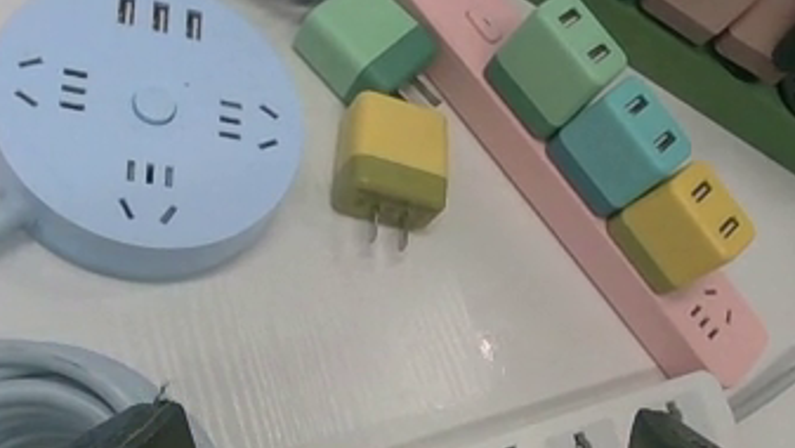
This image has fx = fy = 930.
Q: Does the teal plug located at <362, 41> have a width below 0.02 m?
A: nope
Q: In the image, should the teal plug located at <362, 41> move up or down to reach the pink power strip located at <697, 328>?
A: down
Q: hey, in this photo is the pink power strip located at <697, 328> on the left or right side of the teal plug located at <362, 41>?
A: right
